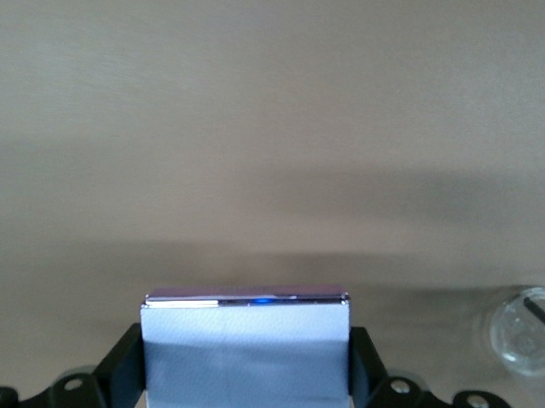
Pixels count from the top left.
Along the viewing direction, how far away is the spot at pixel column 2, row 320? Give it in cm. ~25.1 centimeters
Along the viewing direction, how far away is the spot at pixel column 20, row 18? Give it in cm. ~21.3 centimeters
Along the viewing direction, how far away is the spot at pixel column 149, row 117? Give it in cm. ~22.4 centimeters
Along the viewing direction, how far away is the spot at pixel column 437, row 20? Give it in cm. ~21.4 centimeters
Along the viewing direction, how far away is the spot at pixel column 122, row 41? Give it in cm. ~21.6 centimeters
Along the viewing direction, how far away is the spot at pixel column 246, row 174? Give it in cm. ~23.1 centimeters
